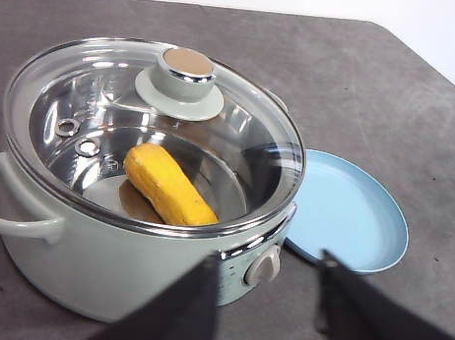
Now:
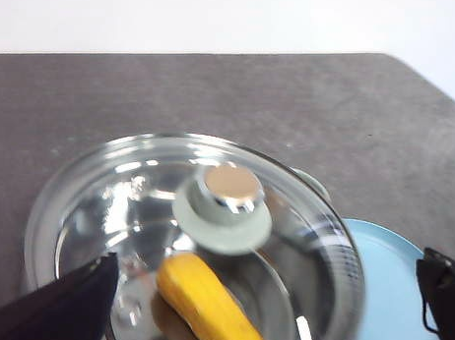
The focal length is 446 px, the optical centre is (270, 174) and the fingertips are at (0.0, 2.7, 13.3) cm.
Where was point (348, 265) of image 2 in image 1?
[294, 156]
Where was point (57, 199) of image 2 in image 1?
[33, 80]
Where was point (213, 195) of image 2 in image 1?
[170, 68]
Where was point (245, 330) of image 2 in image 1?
[199, 204]
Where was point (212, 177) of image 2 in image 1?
[170, 54]
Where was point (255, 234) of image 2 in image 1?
[209, 109]
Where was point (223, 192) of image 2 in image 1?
[180, 66]
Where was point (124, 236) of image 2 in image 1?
[99, 133]
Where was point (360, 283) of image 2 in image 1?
[302, 170]
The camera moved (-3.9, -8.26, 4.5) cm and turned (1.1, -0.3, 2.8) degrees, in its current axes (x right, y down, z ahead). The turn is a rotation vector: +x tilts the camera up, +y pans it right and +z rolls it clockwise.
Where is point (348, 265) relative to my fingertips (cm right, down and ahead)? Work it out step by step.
Same point in image 1: (294, 156)
Lens distortion: small
Without the rotation = (294, 156) rotated by (-1.1, 0.3, -2.8) degrees = (296, 163)
Parallax in y = 163 - 265 = -102 px
Pixels from centre = 163 - 174 = -11 px
Depth = (focal length × move down - pixels from centre × move ahead) / parallax = (446 × (-8.26) - (-11) × 4.5) / (-102) = (-3683.96 - (-49.5)) / (-102) = -3634.46 / (-102) = 35.6 cm
Right of the camera = (x - centre x) × depth / focal length = (348 - 270) × 35.6 / 446 = 6.2 cm
Down from the camera = (y - centre y) × depth / focal length = (265 - 174) × 35.6 / 446 = 7.3 cm
Offset = (right, down, depth) - fingertips = (6.2, 7.3, 35.6) - (0.0, 2.7, 13.3) = (6.2, 4.6, 22.3) cm
Would the fingertips close on that exact spot? no
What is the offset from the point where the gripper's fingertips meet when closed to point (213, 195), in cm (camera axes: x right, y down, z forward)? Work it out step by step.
Same point in image 1: (170, 68)
Lens distortion: small
Without the rotation = (170, 68) rotated by (-1.1, 0.3, -2.8) degrees = (168, 82)
Parallax in y = 82 - 195 = -113 px
Pixels from centre = 82 - 174 = -92 px
Depth = (focal length × move down - pixels from centre × move ahead) / parallax = (446 × (-8.26) - (-92) × 4.5) / (-113) = (-3683.96 - (-414)) / (-113) = -3269.96 / (-113) = 28.9 cm
Right of the camera = (x - centre x) × depth / focal length = (213 - 270) × 28.9 / 446 = -3.7 cm
Down from the camera = (y - centre y) × depth / focal length = (195 - 174) × 28.9 / 446 = 1.4 cm
Offset = (right, down, depth) - fingertips = (-3.7, 1.4, 28.9) - (0.0, 2.7, 13.3) = (-3.7, -1.3, 15.6) cm
Would the fingertips close on that exact spot? no
